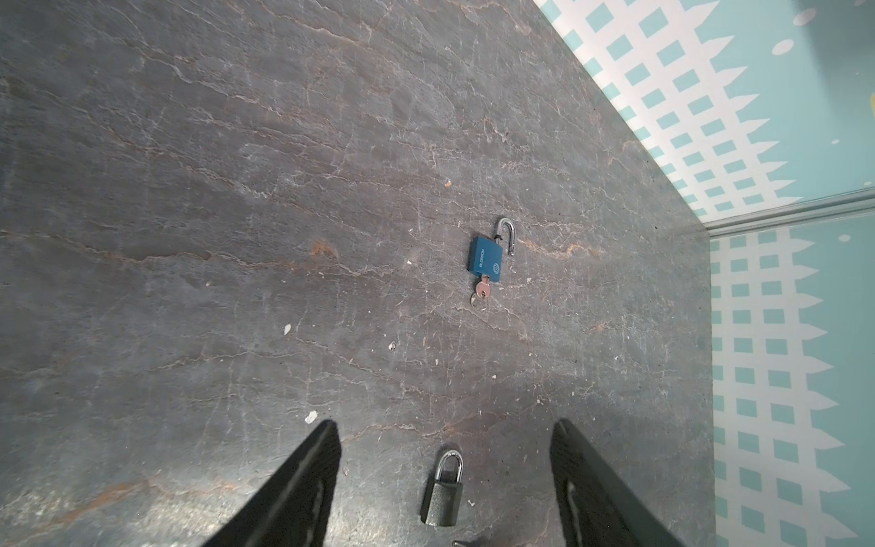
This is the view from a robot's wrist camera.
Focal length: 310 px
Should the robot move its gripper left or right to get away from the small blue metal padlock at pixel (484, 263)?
left
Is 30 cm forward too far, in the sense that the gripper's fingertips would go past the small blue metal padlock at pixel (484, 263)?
yes
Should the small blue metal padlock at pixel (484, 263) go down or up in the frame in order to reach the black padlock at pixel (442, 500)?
down
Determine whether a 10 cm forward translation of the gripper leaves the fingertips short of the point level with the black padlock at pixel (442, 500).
no
